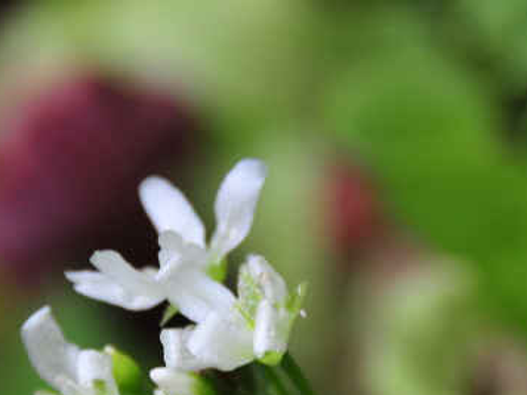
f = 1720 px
Seen from the camera, the white flower near (176,243) lies at a depth of 12.1 cm.
The Euclidean distance from the white flower near (176,243) to the white flower cluster near (179,385) measures 1.0 cm.
The photo places the white petal near (237,204) at a depth of 12.7 cm.
